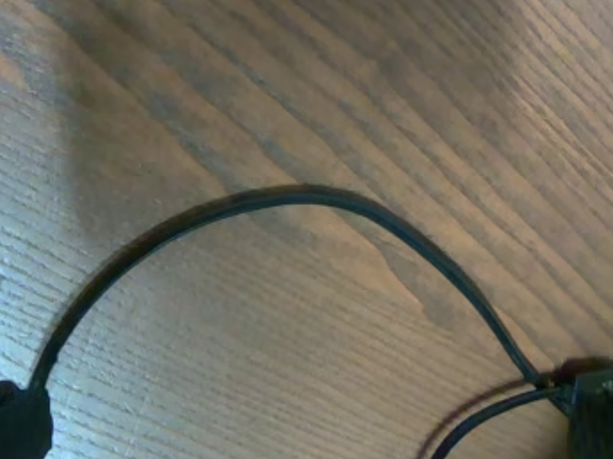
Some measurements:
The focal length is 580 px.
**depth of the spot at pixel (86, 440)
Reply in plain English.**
That's 19.5 cm.

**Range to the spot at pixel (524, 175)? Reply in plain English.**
That's 23.6 cm.

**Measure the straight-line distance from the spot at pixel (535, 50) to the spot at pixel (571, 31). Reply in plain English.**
They're about 1.9 cm apart.

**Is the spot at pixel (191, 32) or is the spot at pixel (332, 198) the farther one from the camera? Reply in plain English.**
The spot at pixel (332, 198) is the farther one.

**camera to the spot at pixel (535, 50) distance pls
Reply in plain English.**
Looks like 22.6 cm.

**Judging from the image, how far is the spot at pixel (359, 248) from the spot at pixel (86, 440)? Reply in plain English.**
That's roughly 11.5 cm.

